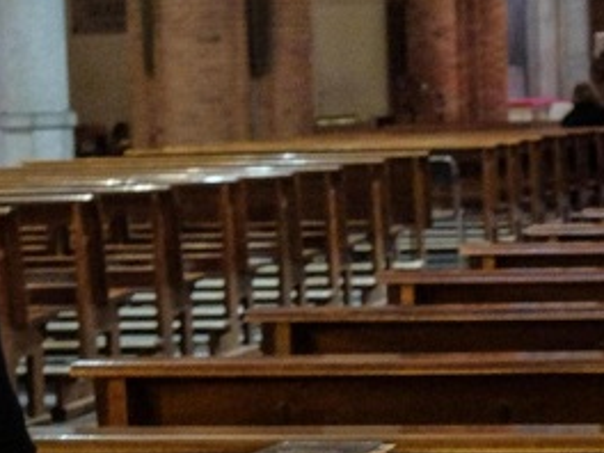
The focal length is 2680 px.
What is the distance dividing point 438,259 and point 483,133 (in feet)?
10.7

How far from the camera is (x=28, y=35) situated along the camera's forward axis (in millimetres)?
20224

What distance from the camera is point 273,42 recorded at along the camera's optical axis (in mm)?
22869

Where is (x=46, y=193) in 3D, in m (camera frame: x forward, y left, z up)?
(11.64, 1.10, 0.14)

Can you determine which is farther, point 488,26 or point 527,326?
point 488,26

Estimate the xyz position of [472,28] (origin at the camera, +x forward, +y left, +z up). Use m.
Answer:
(28.85, -1.83, 2.13)

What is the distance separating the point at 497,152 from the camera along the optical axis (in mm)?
17297

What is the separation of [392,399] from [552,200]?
1434cm

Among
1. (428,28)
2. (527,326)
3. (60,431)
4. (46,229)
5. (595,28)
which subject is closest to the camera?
(60,431)

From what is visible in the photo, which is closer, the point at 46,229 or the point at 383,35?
the point at 46,229

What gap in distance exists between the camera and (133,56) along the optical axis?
22547mm

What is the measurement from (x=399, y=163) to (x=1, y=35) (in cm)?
570

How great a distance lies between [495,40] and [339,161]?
556 inches

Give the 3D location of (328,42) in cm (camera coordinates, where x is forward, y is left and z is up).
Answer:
(2747, -27, 188)

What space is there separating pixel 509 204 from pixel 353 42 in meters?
10.4

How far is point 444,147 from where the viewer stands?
17.5 meters

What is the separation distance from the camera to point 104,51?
26.4 metres

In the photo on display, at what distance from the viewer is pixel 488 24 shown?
95.0 ft

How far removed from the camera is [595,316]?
6288 millimetres

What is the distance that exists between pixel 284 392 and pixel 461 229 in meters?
11.7

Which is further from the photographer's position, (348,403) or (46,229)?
(46,229)

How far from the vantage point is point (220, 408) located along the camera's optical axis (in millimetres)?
5435

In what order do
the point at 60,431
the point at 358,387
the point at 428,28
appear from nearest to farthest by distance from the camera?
1. the point at 60,431
2. the point at 358,387
3. the point at 428,28
